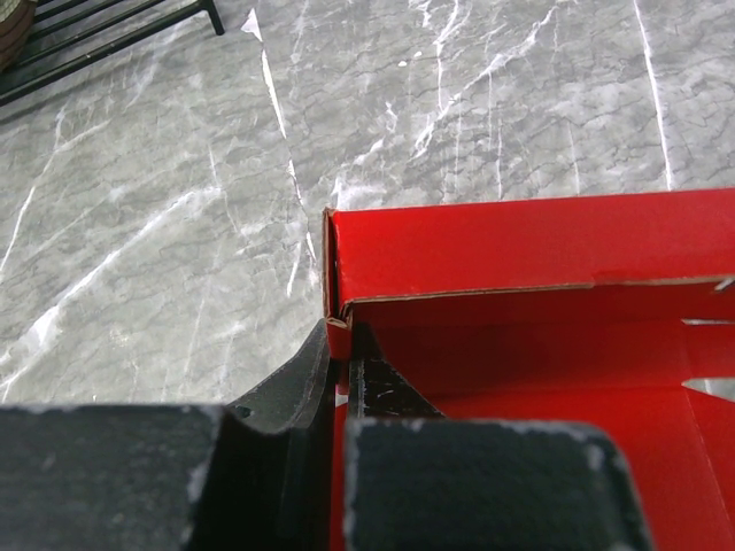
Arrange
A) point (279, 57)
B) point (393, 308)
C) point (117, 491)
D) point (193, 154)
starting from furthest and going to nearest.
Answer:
point (279, 57) > point (193, 154) > point (393, 308) > point (117, 491)

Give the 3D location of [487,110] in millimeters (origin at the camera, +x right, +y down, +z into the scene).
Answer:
(59, -81, 217)

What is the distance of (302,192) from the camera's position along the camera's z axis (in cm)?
20.2

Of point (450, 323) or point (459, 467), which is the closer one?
point (459, 467)

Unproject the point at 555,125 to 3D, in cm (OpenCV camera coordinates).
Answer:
(9.0, -7.2, 21.2)

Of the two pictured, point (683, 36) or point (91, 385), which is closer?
point (91, 385)

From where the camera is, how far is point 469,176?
20.2cm

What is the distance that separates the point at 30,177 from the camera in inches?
8.38

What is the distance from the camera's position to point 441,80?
227 mm

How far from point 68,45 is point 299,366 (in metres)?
0.254

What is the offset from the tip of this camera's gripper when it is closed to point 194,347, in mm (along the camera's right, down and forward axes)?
(-61, 9, 25)

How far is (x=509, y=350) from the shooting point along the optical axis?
0.155 m

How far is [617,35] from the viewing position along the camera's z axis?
23.5 cm

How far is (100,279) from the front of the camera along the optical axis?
18.9 cm

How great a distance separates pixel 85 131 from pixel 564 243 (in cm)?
23.4

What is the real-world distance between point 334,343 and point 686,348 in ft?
0.428

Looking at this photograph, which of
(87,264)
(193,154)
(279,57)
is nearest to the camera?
(87,264)

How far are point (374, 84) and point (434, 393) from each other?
0.515ft

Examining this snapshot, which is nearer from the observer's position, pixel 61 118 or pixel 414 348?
pixel 414 348

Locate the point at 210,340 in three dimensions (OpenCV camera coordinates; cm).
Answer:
(-6.1, 2.4, 17.5)

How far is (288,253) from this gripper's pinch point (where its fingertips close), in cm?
5.6

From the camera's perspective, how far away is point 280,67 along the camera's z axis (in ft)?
0.774

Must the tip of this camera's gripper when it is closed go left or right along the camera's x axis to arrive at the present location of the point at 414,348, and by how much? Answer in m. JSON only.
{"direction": "right", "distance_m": 0.023}

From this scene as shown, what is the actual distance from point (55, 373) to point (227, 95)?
15.1 cm

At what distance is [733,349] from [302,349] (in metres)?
0.149

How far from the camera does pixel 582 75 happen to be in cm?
22.5

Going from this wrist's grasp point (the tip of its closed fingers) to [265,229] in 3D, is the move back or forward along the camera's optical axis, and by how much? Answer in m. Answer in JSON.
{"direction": "forward", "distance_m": 0.046}
